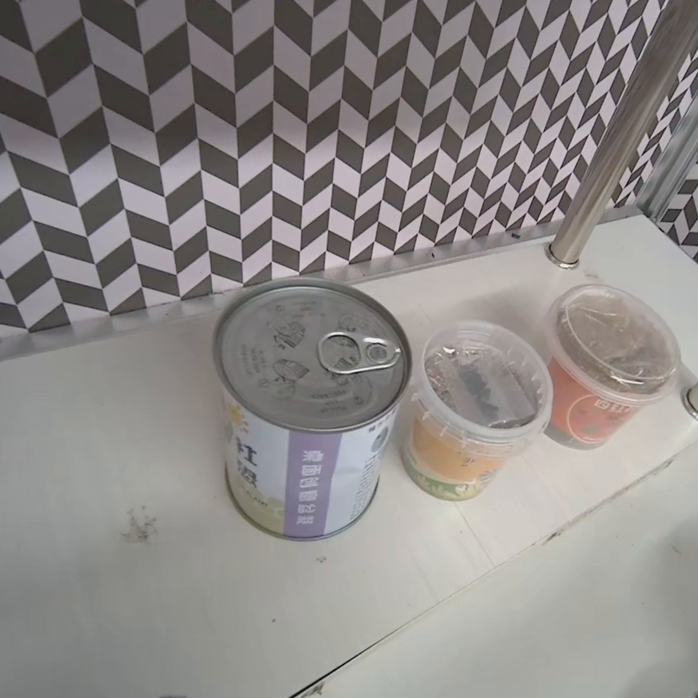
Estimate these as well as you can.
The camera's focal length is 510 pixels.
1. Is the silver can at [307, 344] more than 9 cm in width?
no
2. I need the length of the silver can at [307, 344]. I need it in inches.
4.2 in
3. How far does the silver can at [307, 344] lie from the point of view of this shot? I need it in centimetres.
20.0 cm
